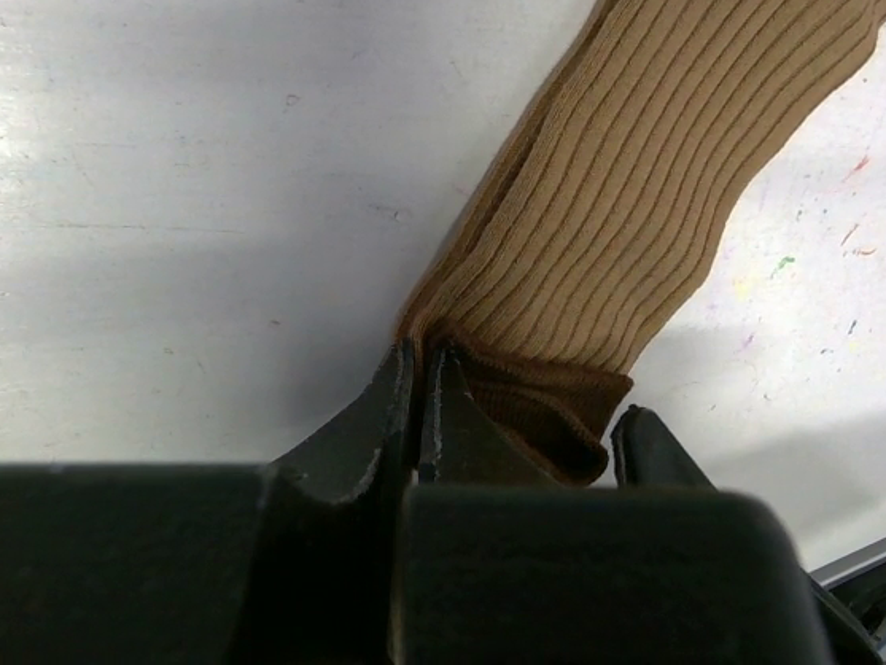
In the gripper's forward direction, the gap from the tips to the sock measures 6.7 cm.
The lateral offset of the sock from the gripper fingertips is 7.4 cm right.
